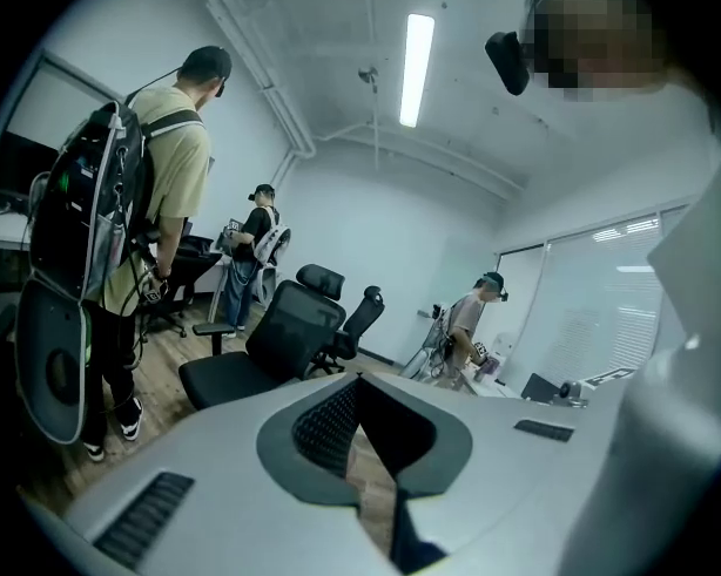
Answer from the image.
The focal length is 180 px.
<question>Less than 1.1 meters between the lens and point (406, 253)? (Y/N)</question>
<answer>N</answer>
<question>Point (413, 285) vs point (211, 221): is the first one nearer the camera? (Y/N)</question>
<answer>N</answer>
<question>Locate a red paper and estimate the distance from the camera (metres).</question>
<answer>I can't see the red paper here.</answer>
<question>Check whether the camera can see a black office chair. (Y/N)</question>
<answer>Y</answer>
